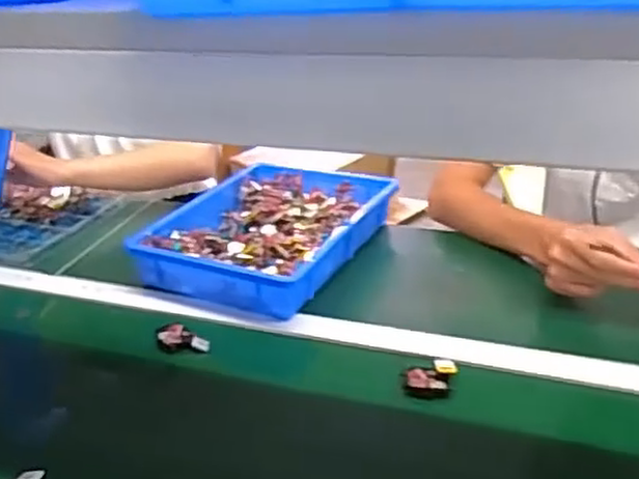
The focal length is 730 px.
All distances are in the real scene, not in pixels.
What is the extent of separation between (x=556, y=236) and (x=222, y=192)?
0.454 m

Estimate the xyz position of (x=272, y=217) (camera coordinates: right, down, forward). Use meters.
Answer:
(-0.069, -0.031, 1.028)

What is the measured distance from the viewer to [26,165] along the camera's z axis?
96.8cm

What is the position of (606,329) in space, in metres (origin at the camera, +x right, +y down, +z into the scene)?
(0.313, 0.102, 0.865)

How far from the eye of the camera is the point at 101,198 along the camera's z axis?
1.154 m

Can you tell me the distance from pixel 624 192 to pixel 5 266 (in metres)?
0.851

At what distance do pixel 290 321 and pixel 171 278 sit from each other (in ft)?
0.544

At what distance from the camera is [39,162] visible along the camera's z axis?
981 millimetres

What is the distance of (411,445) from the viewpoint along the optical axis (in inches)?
49.26

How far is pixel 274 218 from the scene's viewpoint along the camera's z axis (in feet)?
3.364

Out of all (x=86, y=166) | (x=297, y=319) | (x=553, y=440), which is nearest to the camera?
(x=297, y=319)

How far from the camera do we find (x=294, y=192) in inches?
43.94

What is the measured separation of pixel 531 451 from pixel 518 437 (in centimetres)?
2.9

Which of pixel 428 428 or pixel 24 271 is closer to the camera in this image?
pixel 24 271

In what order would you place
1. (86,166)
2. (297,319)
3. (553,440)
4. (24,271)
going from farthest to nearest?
1. (553,440)
2. (86,166)
3. (24,271)
4. (297,319)

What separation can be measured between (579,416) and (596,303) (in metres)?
0.356

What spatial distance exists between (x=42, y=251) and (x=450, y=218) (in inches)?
22.75

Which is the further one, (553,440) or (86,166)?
(553,440)

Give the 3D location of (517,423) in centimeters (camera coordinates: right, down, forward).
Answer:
(30.5, 29.2, 119.3)

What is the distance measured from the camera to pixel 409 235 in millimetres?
1065

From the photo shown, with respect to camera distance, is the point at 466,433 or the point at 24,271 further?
the point at 466,433

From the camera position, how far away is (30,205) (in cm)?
110.7

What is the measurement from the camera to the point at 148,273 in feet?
2.924
